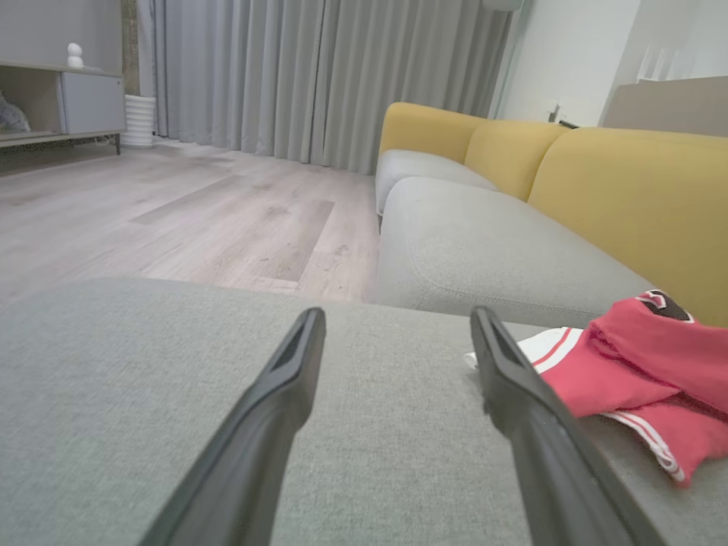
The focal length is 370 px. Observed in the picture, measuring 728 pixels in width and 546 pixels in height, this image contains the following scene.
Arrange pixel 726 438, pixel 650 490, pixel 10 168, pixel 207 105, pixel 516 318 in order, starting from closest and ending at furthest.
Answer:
1. pixel 650 490
2. pixel 726 438
3. pixel 516 318
4. pixel 10 168
5. pixel 207 105

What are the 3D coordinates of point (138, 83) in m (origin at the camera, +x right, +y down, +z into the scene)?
(-1.604, -1.349, 2.767)

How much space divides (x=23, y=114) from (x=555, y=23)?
3066 mm

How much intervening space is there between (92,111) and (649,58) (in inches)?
112.26

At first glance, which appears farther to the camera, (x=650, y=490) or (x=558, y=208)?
(x=558, y=208)

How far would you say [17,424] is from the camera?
0.205m

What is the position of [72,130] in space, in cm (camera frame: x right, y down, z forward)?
(-157.0, -76.7, 209.6)

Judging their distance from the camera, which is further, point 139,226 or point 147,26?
point 147,26

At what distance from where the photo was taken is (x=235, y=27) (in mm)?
3178

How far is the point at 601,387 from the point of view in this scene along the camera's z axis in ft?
0.799

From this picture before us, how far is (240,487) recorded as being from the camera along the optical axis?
0.194 feet

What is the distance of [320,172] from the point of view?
3242 millimetres

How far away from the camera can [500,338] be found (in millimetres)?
88

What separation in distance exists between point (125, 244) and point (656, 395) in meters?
1.481

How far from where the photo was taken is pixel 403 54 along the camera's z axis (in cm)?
320.8

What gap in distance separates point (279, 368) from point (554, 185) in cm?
151.2

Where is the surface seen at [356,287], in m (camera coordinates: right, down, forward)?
(-0.024, 0.049, 1.288)

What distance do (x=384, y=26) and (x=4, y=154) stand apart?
2.752 metres

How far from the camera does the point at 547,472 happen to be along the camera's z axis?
5.8 cm

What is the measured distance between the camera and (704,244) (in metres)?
0.681

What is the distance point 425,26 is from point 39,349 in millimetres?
3634

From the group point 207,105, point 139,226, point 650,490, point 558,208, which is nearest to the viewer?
point 650,490

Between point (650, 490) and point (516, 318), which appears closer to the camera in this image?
point (650, 490)
